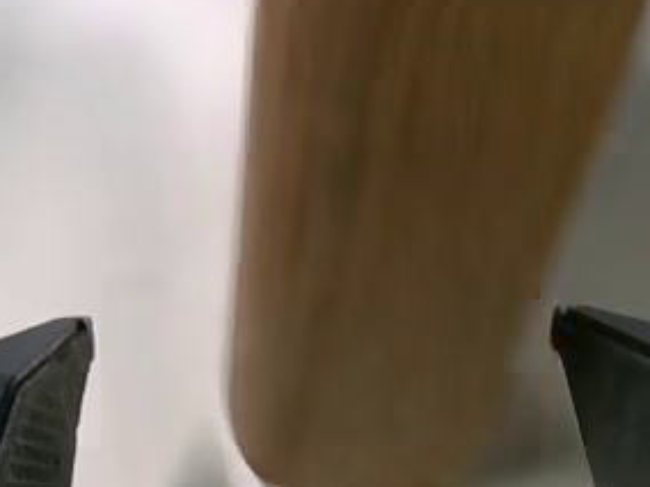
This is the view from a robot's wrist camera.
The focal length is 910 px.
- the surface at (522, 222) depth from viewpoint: 84 mm
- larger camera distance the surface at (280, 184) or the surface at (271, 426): The surface at (271, 426)
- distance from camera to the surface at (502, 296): 89 mm
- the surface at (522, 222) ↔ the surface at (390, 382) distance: 23 mm
